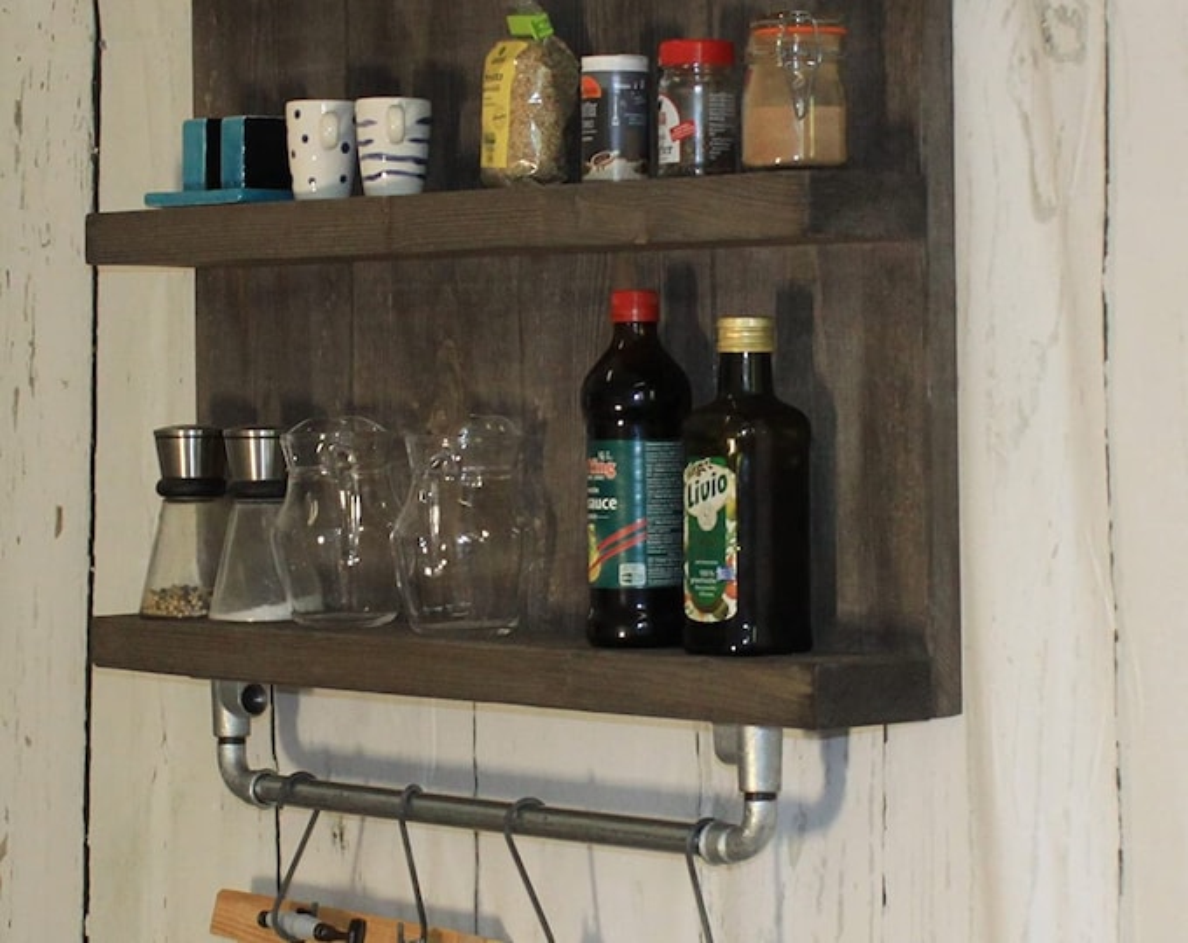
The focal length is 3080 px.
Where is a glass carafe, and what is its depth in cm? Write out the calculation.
Location: (463, 530)
Endpoints: (456, 634), (472, 416)
Apparent size = sqrt((472 - 456)**2 + (634 - 416)**2) = 219 px
Real size ~ 17.9 cm
Distance from the camera = focal length * real size / apparent size = 3080 * 17.9 / 219 = 251.7 cm
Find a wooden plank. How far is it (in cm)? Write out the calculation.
Location: (531, 673)
Endpoints: (91, 645), (930, 701)
Apparent size = sqrt((930 - 91)**2 + (701 - 645)**2) = 841 px
Real size ~ 64.4 cm
Distance from the camera = focal length * real size / apparent size = 3080 * 64.4 / 841 = 235.9 cm
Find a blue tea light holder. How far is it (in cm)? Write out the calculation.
Location: (231, 163)
Endpoints: (145, 194), (285, 147)
Apparent size = sqrt((285 - 145)**2 + (194 - 147)**2) = 148 px
Real size ~ 12.5 cm
Distance from the camera = focal length * real size / apparent size = 3080 * 12.5 / 148 = 260.1 cm
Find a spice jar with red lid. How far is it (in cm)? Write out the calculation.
Location: (696, 109)
Endpoints: (696, 175), (697, 39)
Apparent size = sqrt((697 - 696)**2 + (175 - 39)**2) = 136 px
Real size ~ 10.4 cm
Distance from the camera = focal length * real size / apparent size = 3080 * 10.4 / 136 = 235.5 cm
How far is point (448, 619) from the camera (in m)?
2.52
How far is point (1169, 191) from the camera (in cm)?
225.6
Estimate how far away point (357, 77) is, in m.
2.65
